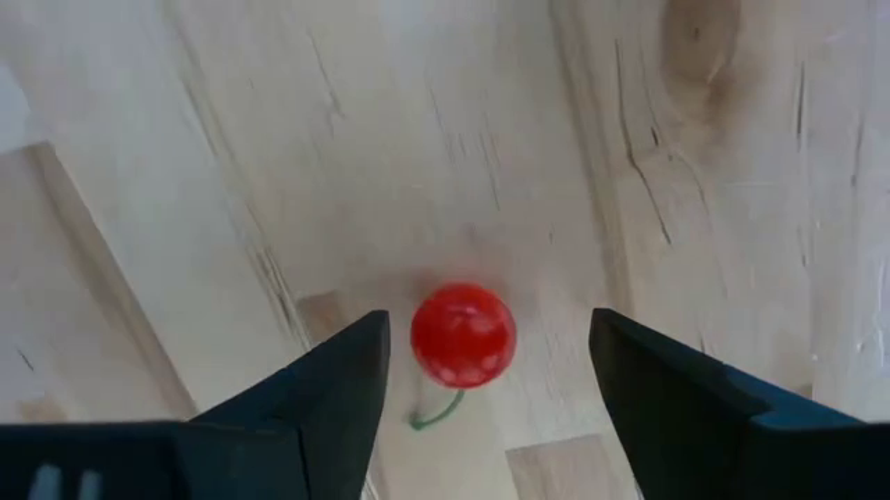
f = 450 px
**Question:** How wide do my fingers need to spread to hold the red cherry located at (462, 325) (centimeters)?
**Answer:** About 2.5 centimeters.

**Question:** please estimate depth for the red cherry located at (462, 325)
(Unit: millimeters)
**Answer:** About 104 millimeters.

